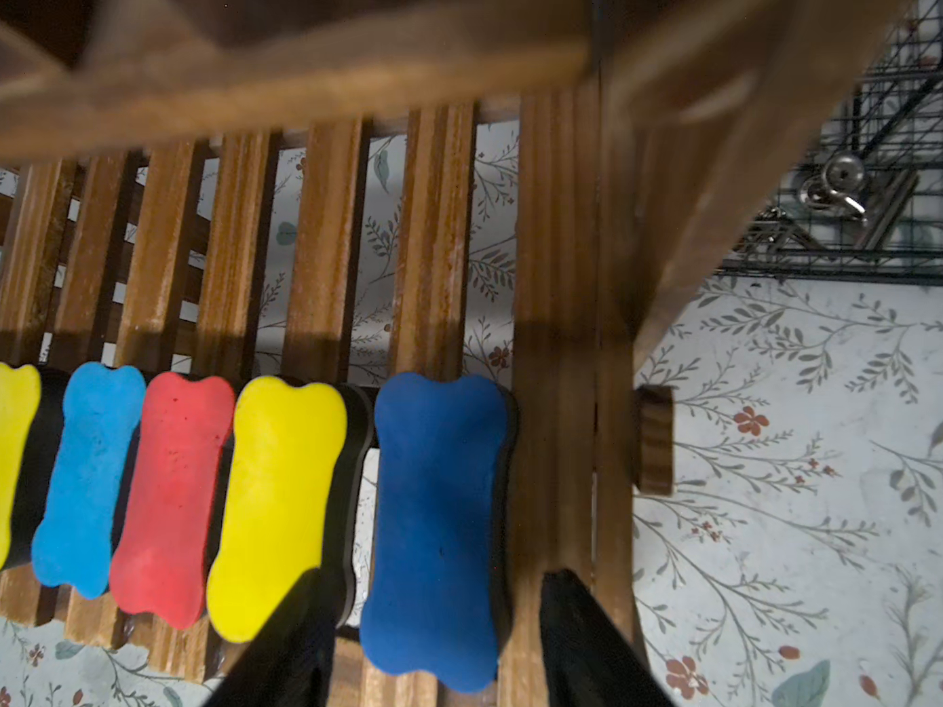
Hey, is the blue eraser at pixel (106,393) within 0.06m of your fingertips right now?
nope
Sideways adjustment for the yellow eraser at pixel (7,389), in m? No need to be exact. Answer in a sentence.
Taken left-right from the claw, the yellow eraser at pixel (7,389) is located 0.17m left.
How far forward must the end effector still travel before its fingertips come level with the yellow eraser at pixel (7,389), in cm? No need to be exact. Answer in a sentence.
Along where the gripper points, the separation between its tips and the yellow eraser at pixel (7,389) is 9cm.
